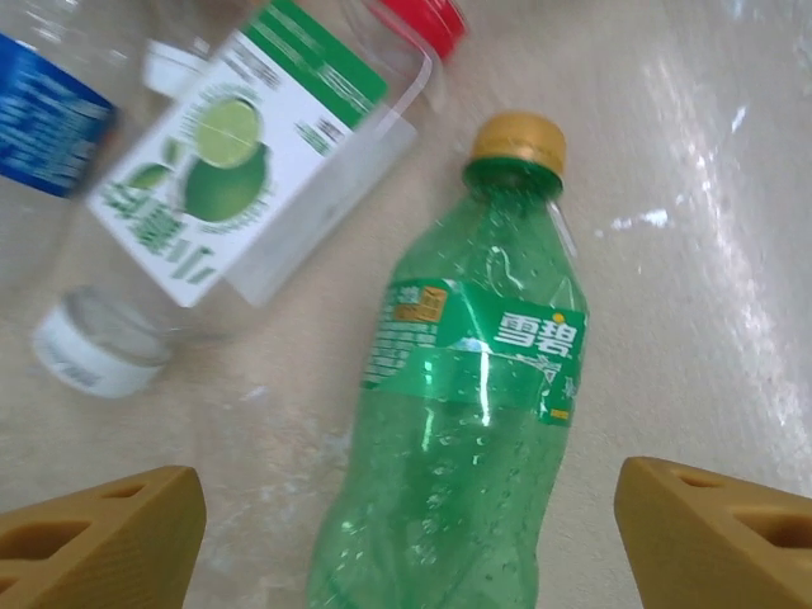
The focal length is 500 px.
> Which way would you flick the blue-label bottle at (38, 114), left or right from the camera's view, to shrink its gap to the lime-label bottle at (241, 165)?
right
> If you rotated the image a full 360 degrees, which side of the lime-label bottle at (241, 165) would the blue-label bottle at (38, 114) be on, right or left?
left
